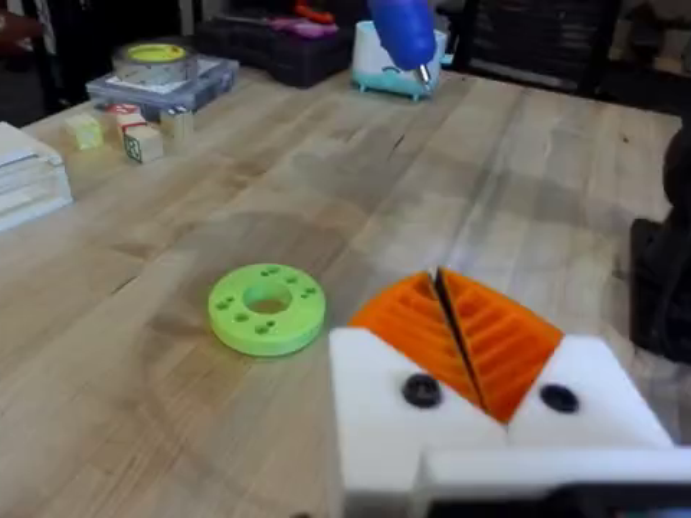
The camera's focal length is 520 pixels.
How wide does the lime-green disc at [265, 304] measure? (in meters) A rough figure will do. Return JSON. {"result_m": 0.08}
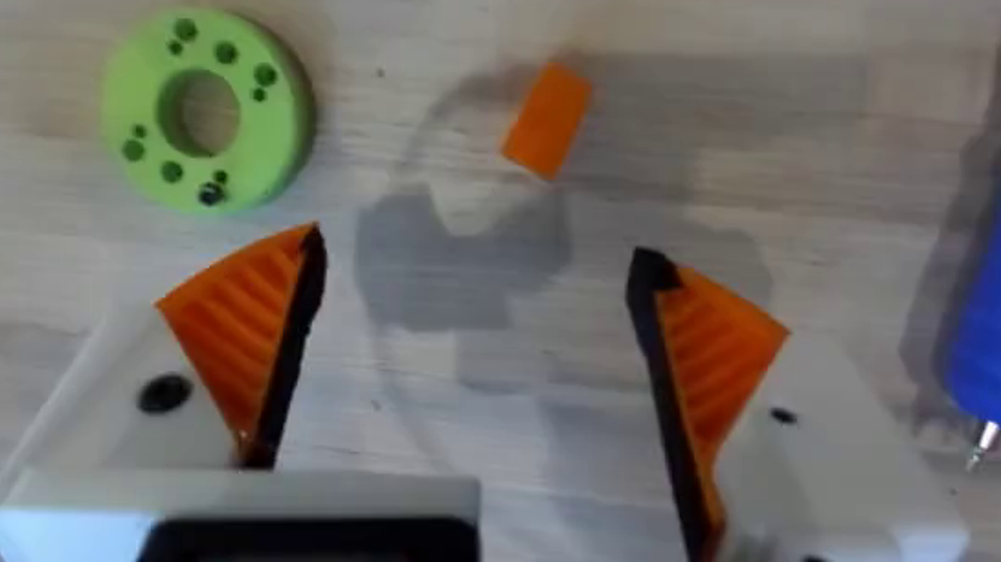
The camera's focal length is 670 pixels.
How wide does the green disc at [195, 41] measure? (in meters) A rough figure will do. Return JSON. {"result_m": 0.09}
